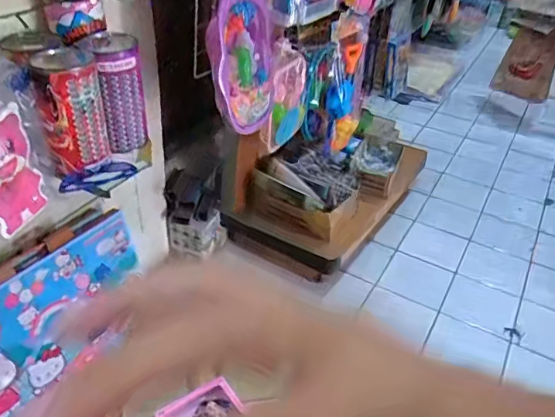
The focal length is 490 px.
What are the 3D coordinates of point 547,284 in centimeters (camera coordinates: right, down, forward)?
(82.6, 23.1, 153.7)

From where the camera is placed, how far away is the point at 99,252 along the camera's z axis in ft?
3.79

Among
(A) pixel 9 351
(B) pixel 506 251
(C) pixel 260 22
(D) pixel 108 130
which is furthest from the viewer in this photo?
(B) pixel 506 251

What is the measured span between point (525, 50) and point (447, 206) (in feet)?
1.99

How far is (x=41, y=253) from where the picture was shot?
3.332ft

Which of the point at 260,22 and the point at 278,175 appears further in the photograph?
the point at 278,175

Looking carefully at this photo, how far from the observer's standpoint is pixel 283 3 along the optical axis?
3.765 feet

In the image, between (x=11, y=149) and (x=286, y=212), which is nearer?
(x=11, y=149)

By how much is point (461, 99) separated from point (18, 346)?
7.424 ft

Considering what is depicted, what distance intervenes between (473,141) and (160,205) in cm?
148.8

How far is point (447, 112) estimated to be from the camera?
2.40 m

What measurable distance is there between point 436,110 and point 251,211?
1.26 meters

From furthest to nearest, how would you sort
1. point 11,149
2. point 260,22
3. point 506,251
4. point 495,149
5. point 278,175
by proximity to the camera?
point 495,149
point 506,251
point 278,175
point 260,22
point 11,149

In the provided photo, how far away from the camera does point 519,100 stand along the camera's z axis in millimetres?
2231

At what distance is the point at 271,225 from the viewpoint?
4.970 ft

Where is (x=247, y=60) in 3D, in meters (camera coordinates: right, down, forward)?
(-0.069, -0.337, 1.117)

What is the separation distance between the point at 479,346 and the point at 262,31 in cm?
105.5

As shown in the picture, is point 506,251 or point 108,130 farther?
point 506,251

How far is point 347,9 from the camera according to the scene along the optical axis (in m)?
1.21

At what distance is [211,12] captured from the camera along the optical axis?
1.03 meters

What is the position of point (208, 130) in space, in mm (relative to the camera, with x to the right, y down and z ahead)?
(-197, -222, 1399)

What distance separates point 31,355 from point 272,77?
2.796 feet

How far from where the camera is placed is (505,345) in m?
1.41
